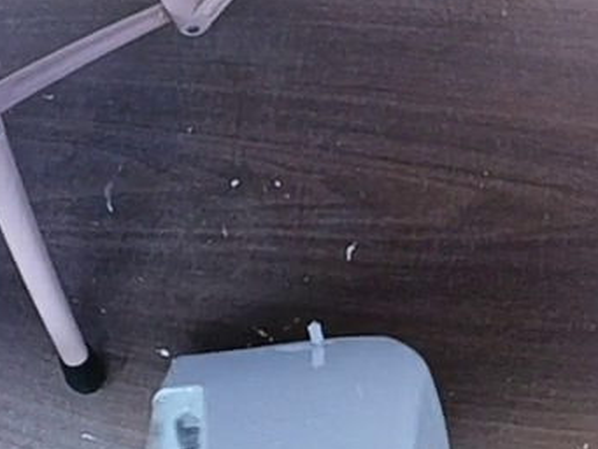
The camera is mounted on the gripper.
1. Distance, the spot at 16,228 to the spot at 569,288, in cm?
23.8 cm
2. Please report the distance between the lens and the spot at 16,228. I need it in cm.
19.5 cm
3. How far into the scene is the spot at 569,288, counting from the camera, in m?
0.260 m
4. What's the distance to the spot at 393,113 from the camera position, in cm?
29.2 cm
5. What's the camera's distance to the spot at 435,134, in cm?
28.7 cm
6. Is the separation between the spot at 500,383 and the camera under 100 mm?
no
